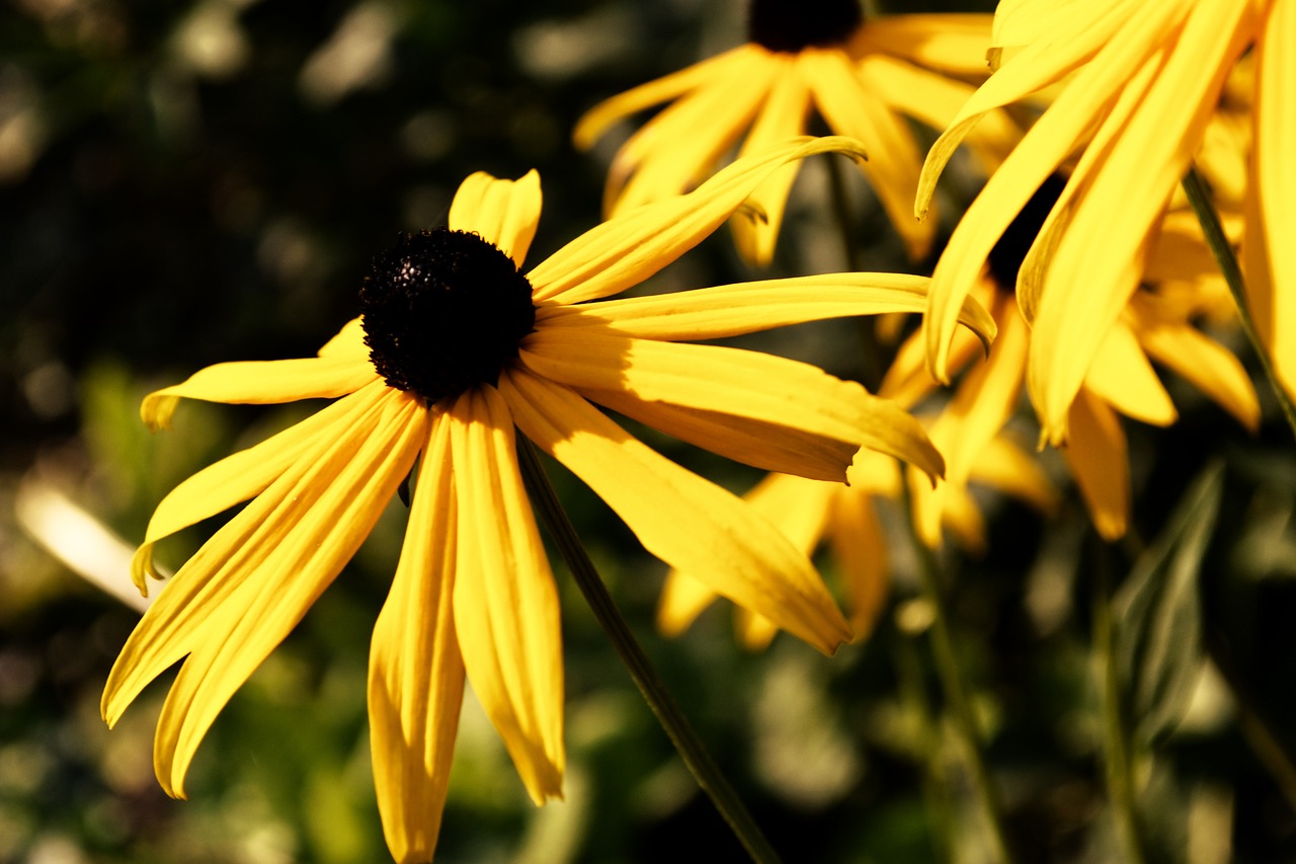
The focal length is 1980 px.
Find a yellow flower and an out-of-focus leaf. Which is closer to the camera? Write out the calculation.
Yellow flower: at (472, 495), depth ~ 19.4 cm
Out-of-focus leaf: at (1166, 614), depth ~ 23.9 cm
Compare the depths: 19.4 < 23.9
Closer: yellow flower
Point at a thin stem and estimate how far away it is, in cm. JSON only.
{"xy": [956, 682], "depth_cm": 24.6}
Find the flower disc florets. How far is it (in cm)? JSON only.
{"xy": [443, 313], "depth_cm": 20.4}
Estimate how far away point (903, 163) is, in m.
0.253
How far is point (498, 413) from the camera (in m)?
0.201
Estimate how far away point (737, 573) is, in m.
0.174
